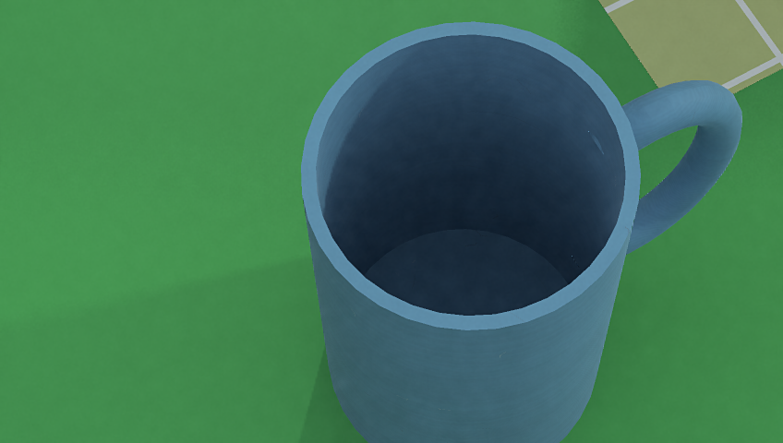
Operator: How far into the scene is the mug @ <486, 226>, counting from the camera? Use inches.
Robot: 19 in
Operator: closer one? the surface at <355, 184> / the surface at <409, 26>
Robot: The surface at <355, 184>
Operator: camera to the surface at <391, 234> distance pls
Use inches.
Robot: 19 in
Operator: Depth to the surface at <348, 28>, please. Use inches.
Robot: 21 in
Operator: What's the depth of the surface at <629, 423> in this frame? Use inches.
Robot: 19 in
